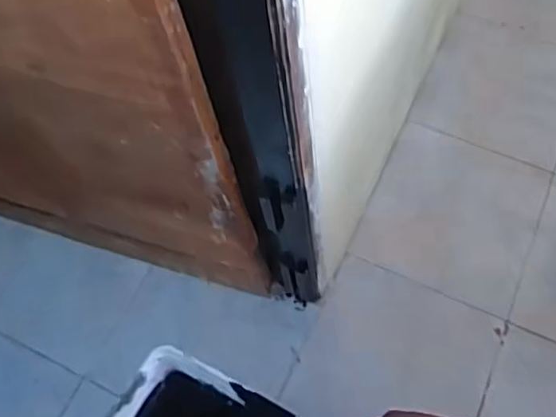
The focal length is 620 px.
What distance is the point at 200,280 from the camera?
1.406m

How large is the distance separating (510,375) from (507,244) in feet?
0.909

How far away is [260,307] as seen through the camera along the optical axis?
4.567ft

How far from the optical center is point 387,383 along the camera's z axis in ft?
4.456

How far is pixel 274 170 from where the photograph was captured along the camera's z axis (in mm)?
866

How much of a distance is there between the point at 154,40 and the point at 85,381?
981 mm

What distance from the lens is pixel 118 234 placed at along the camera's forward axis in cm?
128.2

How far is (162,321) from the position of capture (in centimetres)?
140.9

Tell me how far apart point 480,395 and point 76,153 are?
3.069 ft

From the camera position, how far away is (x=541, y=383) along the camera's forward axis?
129.8 cm

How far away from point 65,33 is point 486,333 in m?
1.068

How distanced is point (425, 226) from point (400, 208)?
0.233 feet

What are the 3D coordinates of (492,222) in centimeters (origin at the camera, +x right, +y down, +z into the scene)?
(49.1, 2.8, 138.9)

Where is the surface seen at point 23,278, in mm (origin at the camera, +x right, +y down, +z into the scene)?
(-571, 151, 1462)

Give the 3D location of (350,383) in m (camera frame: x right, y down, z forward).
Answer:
(0.159, 0.369, 1.369)

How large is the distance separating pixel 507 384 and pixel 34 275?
1.062 m

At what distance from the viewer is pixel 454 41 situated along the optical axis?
66.95 inches

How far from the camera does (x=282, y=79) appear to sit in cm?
62.5
